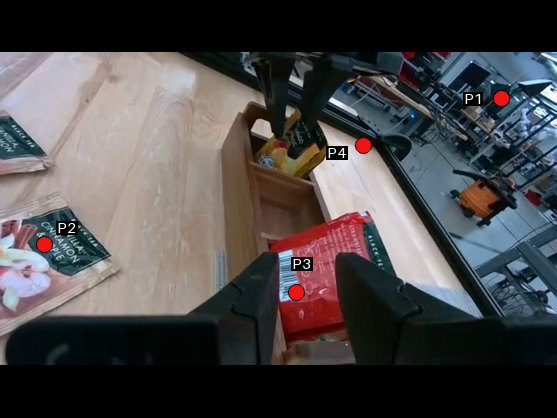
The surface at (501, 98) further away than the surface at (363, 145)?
yes

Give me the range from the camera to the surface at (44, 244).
15.8 centimetres

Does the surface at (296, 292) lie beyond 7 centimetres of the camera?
yes

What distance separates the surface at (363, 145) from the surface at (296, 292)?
50.1 centimetres

